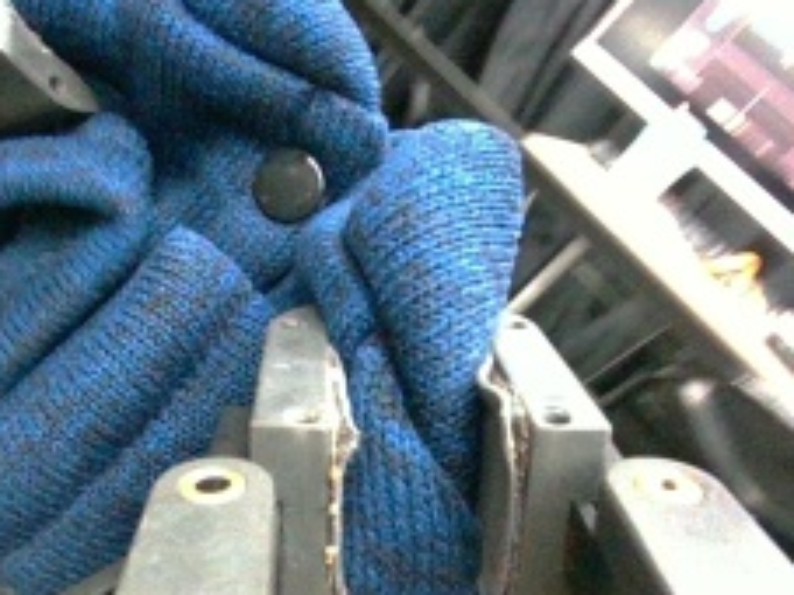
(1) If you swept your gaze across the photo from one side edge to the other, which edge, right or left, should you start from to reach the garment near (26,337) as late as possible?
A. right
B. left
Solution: A
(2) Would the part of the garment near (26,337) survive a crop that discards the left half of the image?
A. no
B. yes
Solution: A
